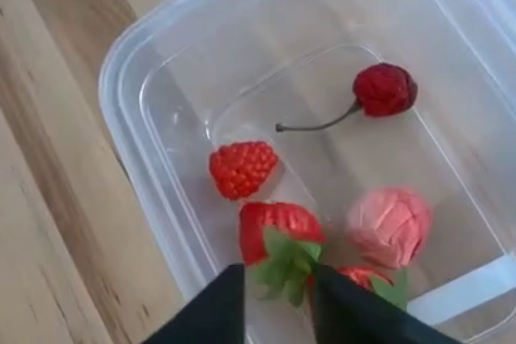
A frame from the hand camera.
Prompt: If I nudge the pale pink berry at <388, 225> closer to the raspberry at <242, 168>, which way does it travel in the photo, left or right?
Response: left

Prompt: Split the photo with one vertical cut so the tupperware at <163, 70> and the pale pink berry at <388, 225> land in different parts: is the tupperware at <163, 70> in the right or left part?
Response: left

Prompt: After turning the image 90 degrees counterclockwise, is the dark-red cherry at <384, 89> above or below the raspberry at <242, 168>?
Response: above

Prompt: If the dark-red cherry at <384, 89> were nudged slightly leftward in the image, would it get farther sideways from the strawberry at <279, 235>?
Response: no

